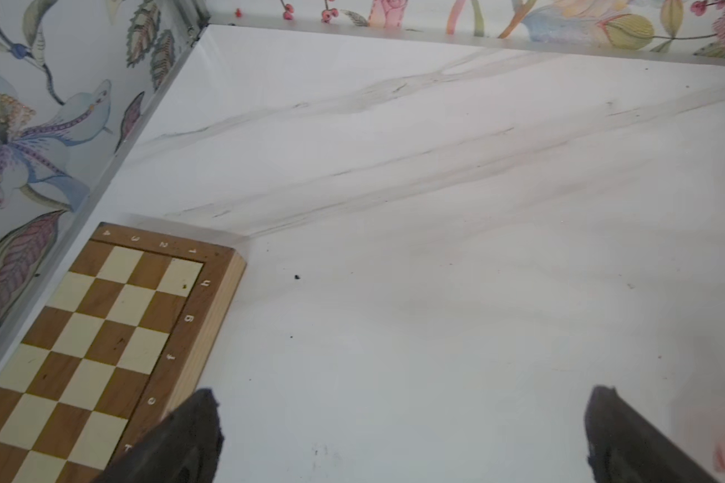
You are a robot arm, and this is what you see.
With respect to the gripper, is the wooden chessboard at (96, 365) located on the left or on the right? left
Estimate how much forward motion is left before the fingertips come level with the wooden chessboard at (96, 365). 11.7 cm
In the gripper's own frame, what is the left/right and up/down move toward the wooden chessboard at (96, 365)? left by 21.1 cm, down by 12.2 cm
